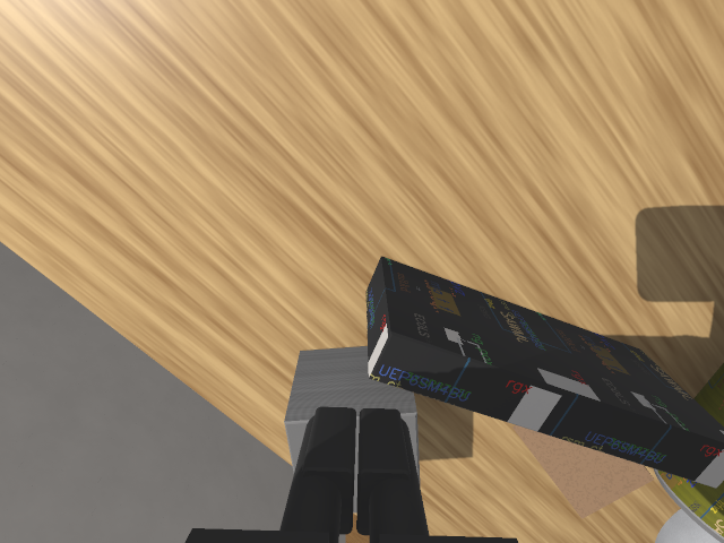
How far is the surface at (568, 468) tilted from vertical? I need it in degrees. 62 deg.
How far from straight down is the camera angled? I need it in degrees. 23 deg.
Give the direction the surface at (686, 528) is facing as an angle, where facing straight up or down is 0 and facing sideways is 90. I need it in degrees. 82 deg.
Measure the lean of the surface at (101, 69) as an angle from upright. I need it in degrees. 90 deg.
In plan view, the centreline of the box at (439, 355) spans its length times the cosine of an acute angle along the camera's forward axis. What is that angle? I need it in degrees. 68 deg.
